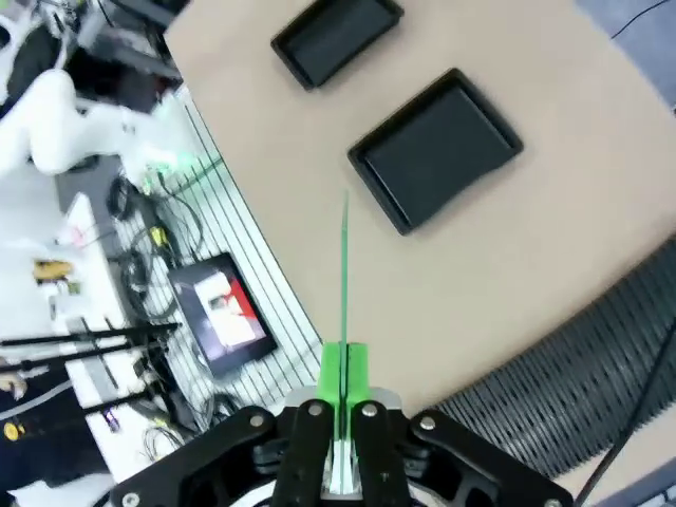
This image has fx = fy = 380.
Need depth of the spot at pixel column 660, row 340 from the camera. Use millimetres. approximately 321 mm
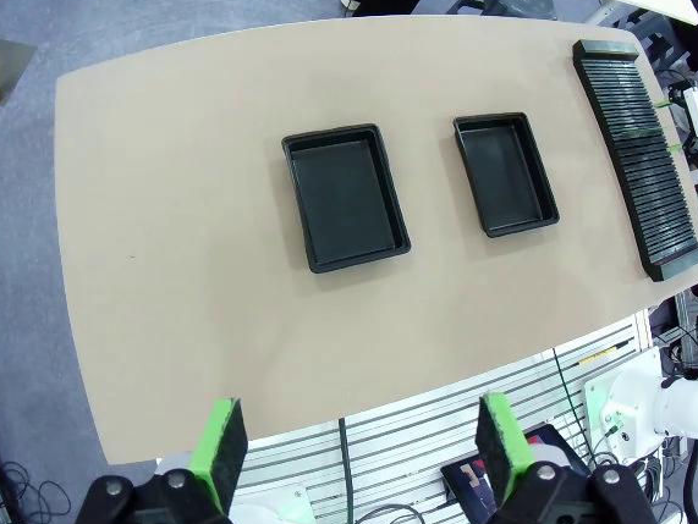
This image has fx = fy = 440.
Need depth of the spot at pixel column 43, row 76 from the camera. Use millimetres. approximately 1339 mm
